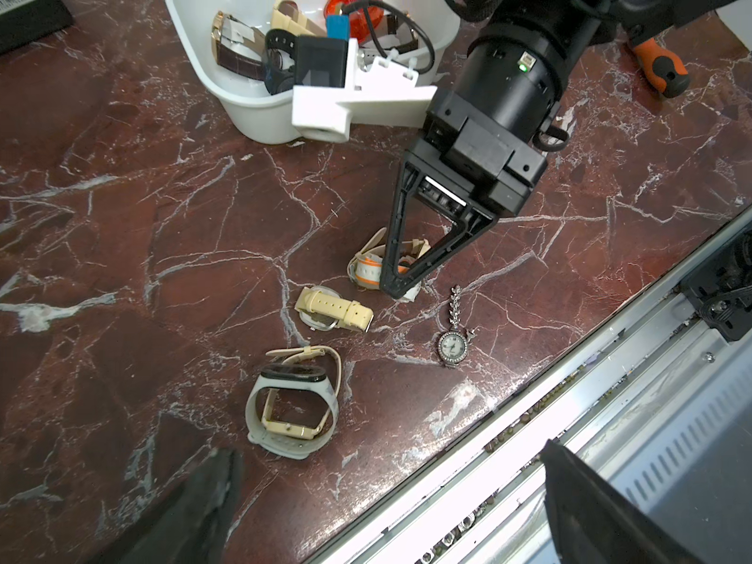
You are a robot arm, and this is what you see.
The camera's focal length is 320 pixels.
the white storage box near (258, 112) relative offset (hand frame): left 10.9 cm, up 8.6 cm, forward 22.8 cm
